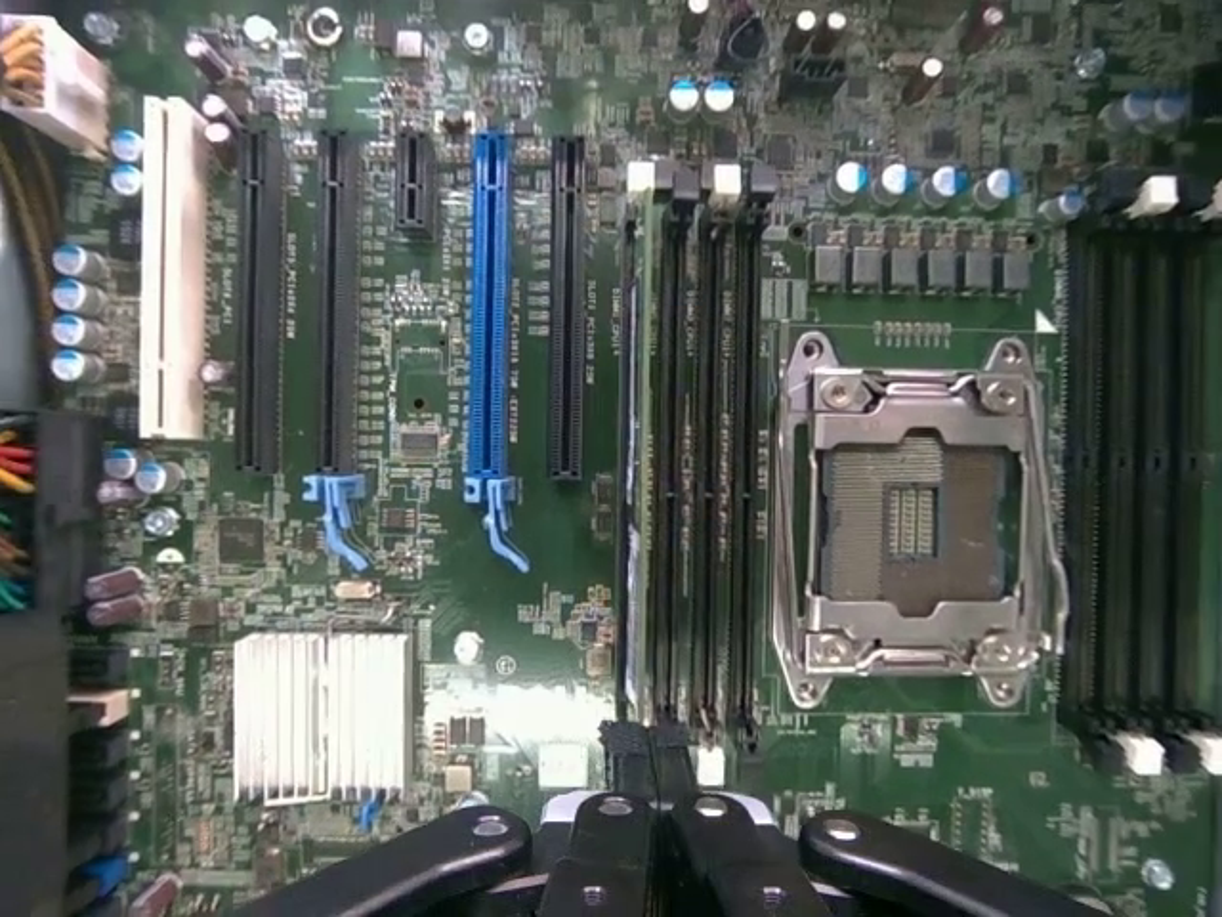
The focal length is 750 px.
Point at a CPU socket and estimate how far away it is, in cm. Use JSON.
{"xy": [913, 545], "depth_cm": 20.7}
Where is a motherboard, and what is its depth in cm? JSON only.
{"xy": [722, 371], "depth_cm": 20.7}
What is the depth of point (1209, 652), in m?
0.211
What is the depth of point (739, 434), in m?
0.207
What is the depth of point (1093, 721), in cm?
20.4
